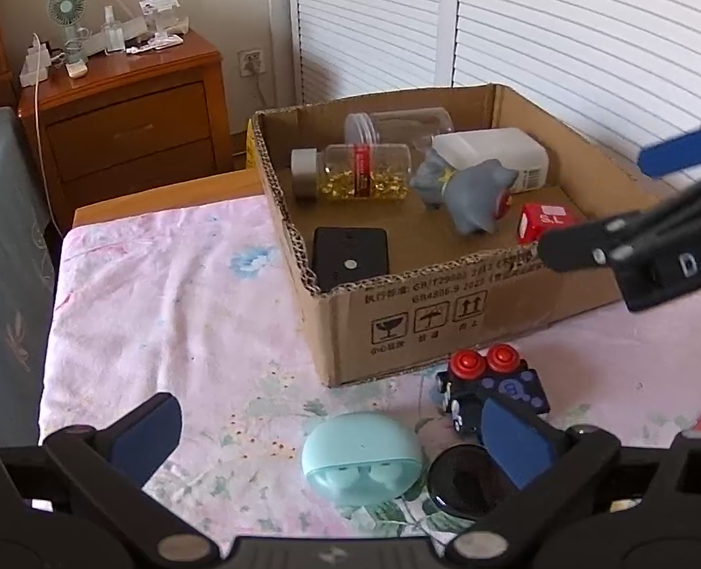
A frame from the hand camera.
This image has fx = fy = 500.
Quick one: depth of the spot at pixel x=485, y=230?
approx. 364 mm
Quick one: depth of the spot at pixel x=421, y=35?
approx. 887 mm
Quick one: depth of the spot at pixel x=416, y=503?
approx. 232 mm
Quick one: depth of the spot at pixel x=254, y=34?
approx. 1394 mm
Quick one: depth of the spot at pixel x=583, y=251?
approx. 172 mm
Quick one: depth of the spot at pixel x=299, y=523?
approx. 226 mm
